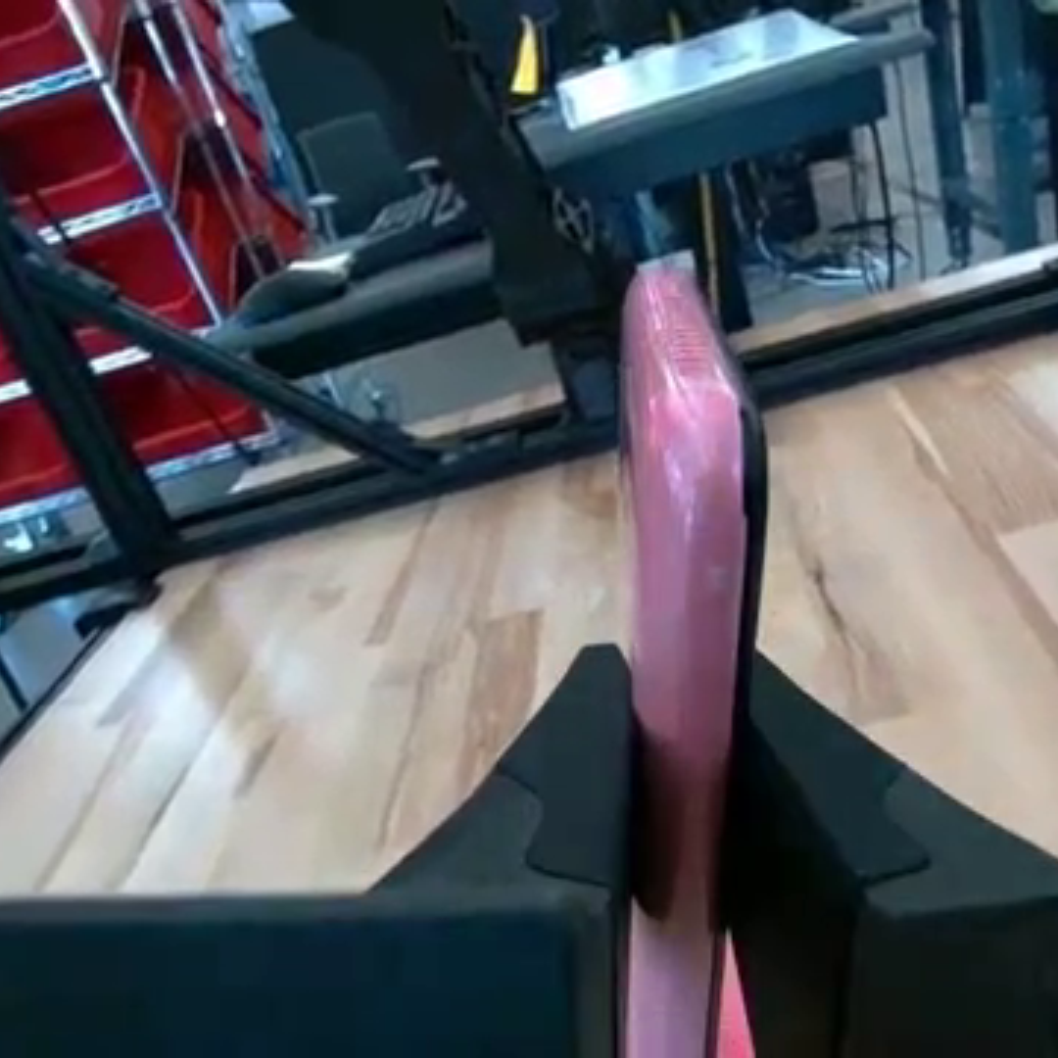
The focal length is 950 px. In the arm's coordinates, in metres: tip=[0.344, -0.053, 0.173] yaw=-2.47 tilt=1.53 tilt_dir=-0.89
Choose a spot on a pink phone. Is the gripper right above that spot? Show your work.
Pink phone: at (686, 559)
Where the gripper would land: below the image
Gap right in the image ≈ 0.006 m
Gap up in the image ≈ -0.030 m (measured parallel to the ground, though from here the point appears above the landing spot)
Image right, in the arm's axes = (cos(yaw), sin(yaw)) = (cos(-2.47), sin(-2.47)) = (-0.783, -0.622)
Image up, in the arm's axes = (-sin(yaw), cos(yaw)) = (0.622, -0.783)
Move = gap right × image right + gap up × image up = 0.006 × (-0.783, -0.622) + (-0.030) × (0.622, -0.783) = (-0.023, 0.020) m
Goal = tip + move = (0.344, -0.053) + (-0.023, 0.020) = (0.321, -0.033) m
Length of the move = √((-0.023)² + 0.020²) = 0.030 m
Lined up (within 0.02 m)? 0.030 ≥ 0.02, so no
